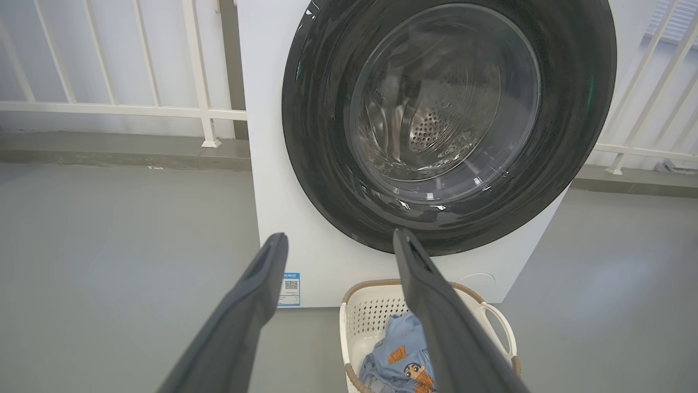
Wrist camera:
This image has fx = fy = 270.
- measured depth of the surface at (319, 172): 40.7 cm.
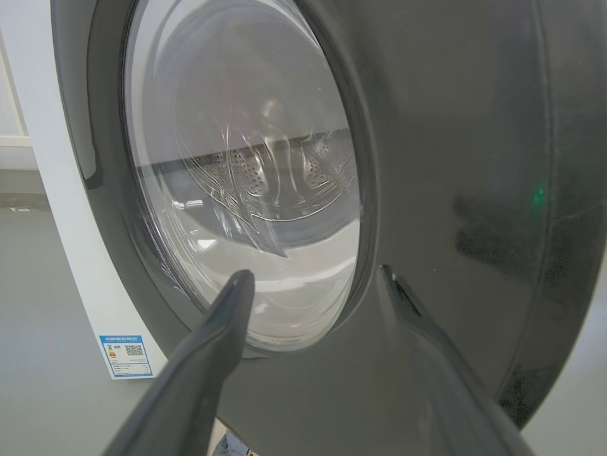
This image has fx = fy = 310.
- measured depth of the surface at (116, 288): 47.5 cm.
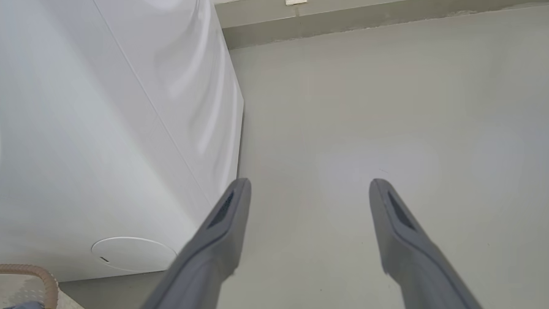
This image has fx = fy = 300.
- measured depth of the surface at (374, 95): 68.1 cm.
